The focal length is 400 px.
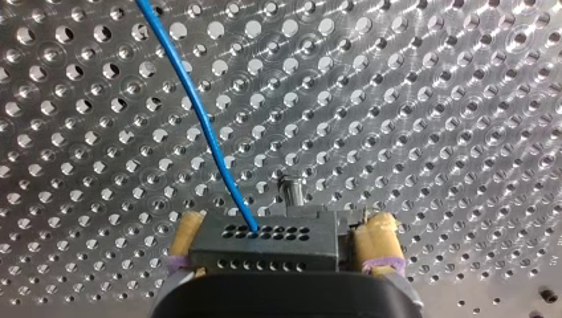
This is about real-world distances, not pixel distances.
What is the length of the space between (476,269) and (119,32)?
295 millimetres

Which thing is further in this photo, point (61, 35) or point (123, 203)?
point (123, 203)

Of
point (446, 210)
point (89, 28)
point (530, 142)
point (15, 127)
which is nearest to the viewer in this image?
point (89, 28)

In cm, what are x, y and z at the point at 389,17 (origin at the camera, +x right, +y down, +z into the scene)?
(5.7, -8.2, 21.6)

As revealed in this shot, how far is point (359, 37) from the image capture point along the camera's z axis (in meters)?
0.220

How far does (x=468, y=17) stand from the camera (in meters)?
0.218

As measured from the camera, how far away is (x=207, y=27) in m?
0.214

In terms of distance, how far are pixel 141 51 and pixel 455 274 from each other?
0.272m

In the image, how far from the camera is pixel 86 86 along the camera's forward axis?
0.742ft

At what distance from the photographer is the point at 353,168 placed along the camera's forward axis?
26.0 centimetres

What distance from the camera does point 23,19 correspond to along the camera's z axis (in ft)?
0.681

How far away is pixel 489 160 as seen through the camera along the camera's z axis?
262mm

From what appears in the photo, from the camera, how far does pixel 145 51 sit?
0.218m

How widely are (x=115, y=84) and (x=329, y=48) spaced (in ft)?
0.399

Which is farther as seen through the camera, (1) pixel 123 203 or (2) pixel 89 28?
(1) pixel 123 203

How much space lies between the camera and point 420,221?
28.4 cm

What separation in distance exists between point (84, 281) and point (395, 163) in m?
0.238

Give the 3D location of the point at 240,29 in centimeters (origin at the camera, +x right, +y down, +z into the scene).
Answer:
(-2.3, -7.6, 21.5)

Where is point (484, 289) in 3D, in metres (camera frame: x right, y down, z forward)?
(0.161, 0.095, 0.320)

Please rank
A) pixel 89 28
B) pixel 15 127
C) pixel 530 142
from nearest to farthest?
pixel 89 28 → pixel 15 127 → pixel 530 142

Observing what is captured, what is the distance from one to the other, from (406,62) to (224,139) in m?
0.116

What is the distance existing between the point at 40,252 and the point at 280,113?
0.195 metres

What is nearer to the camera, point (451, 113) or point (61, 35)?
point (61, 35)
